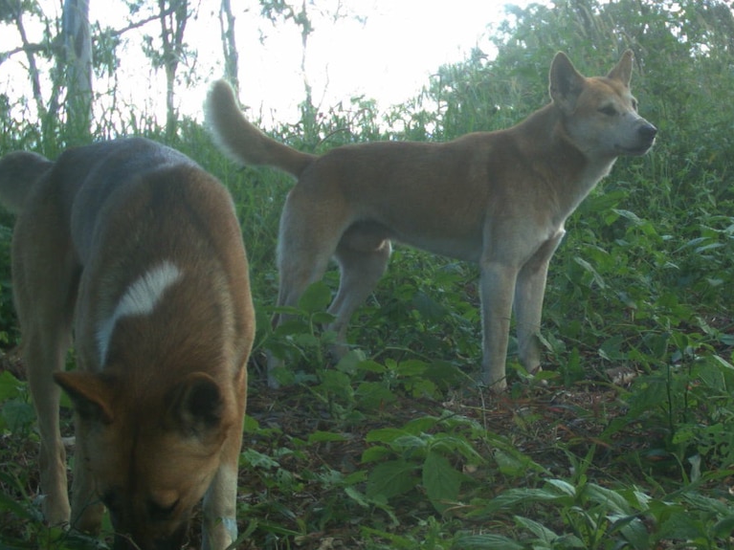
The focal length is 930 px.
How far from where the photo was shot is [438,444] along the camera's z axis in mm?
2918

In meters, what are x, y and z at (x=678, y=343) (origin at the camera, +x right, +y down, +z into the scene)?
(1.25, 0.28, 3.75)

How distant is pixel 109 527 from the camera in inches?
108

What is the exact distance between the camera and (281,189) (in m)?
7.54

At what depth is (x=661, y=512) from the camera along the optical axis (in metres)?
2.37

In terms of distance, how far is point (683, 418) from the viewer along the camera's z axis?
353cm

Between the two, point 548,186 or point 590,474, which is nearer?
point 590,474

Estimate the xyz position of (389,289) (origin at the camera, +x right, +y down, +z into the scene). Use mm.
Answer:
(152, 99, 6428)

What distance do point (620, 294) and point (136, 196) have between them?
3.18m

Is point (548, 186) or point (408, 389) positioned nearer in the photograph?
point (408, 389)

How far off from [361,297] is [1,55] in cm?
1138

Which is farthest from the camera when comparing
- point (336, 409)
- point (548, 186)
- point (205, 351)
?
point (548, 186)

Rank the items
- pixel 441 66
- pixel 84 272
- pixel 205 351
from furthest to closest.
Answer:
pixel 441 66
pixel 84 272
pixel 205 351

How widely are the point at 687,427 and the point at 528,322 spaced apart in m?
2.58

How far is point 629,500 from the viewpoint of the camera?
2.58 metres

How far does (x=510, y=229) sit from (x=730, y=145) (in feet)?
11.0

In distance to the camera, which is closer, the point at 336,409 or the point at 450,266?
the point at 336,409

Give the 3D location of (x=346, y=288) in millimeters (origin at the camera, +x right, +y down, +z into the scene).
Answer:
(-133, 89, 6155)

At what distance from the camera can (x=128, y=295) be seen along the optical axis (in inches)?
107

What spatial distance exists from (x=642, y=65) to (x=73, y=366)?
665 cm

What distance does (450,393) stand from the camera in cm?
473

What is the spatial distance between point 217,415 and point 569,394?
2.57 meters

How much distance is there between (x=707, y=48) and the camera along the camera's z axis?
9.97 metres
